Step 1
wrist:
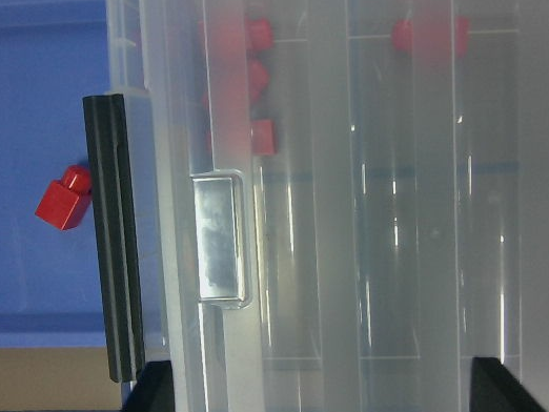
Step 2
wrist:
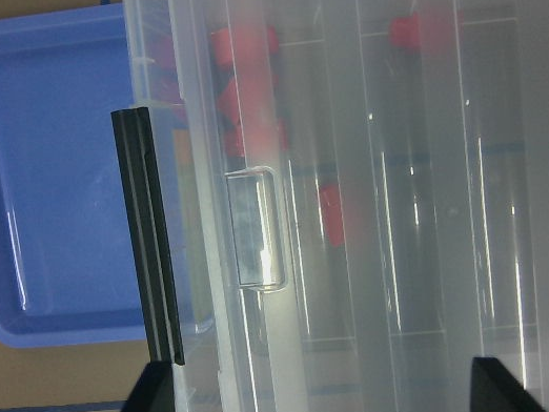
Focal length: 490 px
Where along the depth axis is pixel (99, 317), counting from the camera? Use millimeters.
521mm.
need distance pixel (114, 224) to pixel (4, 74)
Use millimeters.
191mm.
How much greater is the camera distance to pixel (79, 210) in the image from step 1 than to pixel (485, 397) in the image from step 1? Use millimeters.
330mm.
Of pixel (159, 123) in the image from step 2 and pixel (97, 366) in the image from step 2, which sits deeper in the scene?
Pixel (97, 366) in the image from step 2.
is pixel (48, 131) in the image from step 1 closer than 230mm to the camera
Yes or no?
No.
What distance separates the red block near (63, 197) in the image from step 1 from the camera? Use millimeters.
452mm.
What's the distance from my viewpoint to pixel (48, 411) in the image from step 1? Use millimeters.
509mm.
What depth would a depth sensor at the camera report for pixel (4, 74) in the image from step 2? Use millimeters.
504mm.
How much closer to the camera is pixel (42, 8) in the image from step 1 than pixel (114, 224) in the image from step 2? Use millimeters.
70mm.
